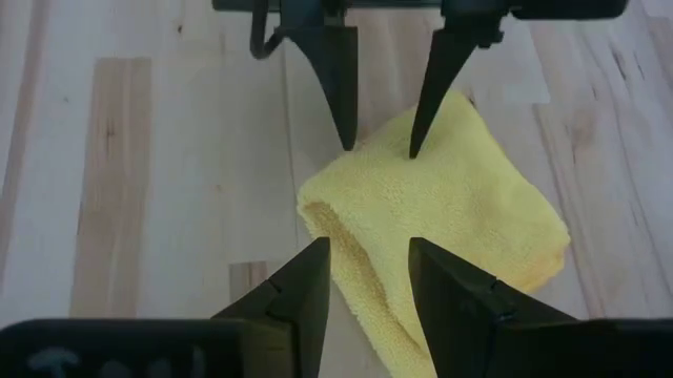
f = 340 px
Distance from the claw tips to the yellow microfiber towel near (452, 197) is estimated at 0.125 metres.
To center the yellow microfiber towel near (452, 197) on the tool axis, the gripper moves 0.062 metres to the right and 0.025 metres down.
